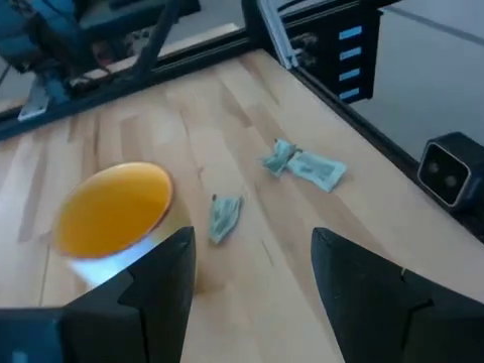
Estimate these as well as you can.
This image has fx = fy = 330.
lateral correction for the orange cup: left
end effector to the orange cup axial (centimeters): 13.2
